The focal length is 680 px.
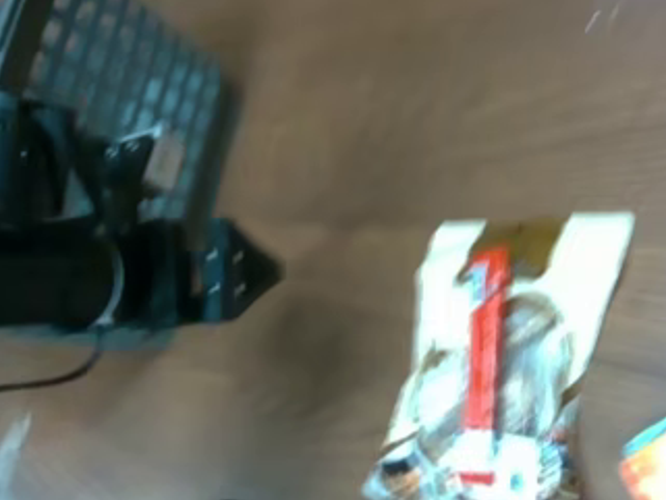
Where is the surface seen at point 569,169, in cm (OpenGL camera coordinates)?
(17.1, 5.8, -48.6)

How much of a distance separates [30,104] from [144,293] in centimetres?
13.0

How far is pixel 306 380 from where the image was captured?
1.969ft

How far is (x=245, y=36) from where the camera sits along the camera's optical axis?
0.865 metres

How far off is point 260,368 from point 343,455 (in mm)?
141

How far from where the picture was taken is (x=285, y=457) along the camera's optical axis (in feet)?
1.930

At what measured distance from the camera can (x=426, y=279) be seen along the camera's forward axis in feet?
1.759

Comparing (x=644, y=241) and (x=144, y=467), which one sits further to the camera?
(x=144, y=467)

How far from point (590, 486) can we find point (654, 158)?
0.217m

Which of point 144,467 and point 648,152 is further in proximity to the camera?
point 144,467

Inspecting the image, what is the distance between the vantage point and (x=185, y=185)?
29.83 inches

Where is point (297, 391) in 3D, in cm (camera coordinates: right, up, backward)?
(-3.2, -12.8, -60.5)

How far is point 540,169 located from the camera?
503mm

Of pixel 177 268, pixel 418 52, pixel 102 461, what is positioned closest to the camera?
pixel 177 268

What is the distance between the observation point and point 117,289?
15.70 inches

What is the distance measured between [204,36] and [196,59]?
21.0cm

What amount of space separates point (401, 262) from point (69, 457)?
54.3 cm

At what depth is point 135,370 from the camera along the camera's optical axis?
800mm

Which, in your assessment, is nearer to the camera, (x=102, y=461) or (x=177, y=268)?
(x=177, y=268)

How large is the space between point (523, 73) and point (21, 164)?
38.2 cm

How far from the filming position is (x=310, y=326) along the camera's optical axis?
24.40 inches

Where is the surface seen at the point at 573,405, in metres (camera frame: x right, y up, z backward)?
(0.156, -0.101, -0.426)

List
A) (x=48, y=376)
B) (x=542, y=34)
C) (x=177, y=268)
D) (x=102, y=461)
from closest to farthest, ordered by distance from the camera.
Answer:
(x=177, y=268)
(x=542, y=34)
(x=102, y=461)
(x=48, y=376)
